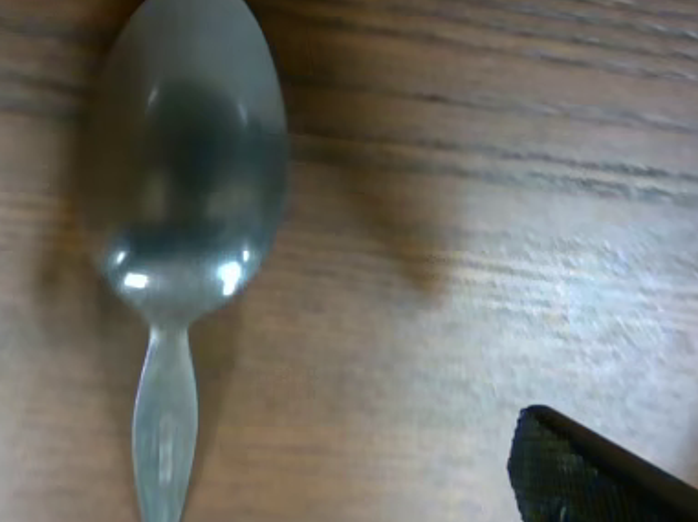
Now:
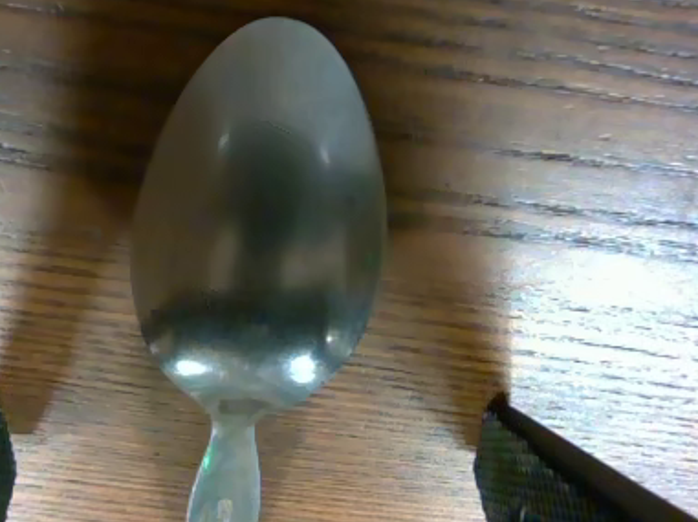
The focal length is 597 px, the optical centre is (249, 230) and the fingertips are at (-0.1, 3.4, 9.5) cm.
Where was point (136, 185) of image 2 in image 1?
[83, 124]
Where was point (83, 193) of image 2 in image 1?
[37, 131]
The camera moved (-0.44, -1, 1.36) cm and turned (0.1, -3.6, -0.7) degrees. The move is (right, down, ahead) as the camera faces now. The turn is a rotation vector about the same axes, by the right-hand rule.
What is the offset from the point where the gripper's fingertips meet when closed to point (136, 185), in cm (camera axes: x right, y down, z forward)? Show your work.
In image 1: (83, 124)
Lens distortion: small
Corrected for the turn = (83, 124) rotated by (-0.1, 3.6, 0.7) degrees = (124, 125)
Parallax in y = 125 - 185 = -60 px
Pixels from centre = 125 - 230 = -105 px
Depth = (focal length * move down - pixels from centre * move ahead) / parallax = (597 * (-1) - (-105) * 1.36) / (-60) = (-597 - (-142.8)) / (-60) = -454.2 / (-60) = 7.6 cm
Right of the camera = (x - centre x) * depth / focal length = (136 - 249) * 7.6 / 597 = -1.4 cm
Down from the camera = (y - centre y) * depth / focal length = (185 - 230) * 7.6 / 597 = -0.6 cm
From the fingertips = (right, down, depth) - fingertips = (-1.4, -0.6, 7.6) - (-0.1, 3.4, 9.5) = (-1.3, -4.0, -1.9) cm
Is that point where the fingertips would close? no
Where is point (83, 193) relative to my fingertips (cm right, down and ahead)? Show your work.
In image 1: (37, 131)
Lens distortion: small
Corrected for the turn = (37, 131) rotated by (-0.1, 3.6, 0.7) degrees = (80, 132)
Parallax in y = 132 - 193 = -61 px
Pixels from centre = 132 - 230 = -98 px
Depth = (focal length * move down - pixels from centre * move ahead) / parallax = (597 * (-1) - (-98) * 1.36) / (-61) = (-597 - (-133.28)) / (-61) = -463.72 / (-61) = 7.6 cm
Right of the camera = (x - centre x) * depth / focal length = (83 - 249) * 7.6 / 597 = -2.1 cm
Down from the camera = (y - centre y) * depth / focal length = (193 - 230) * 7.6 / 597 = -0.5 cm
From the fingertips = (right, down, depth) - fingertips = (-2.1, -0.5, 7.6) - (-0.1, 3.4, 9.5) = (-2.0, -3.9, -1.9) cm
Is that point where the fingertips would close? no
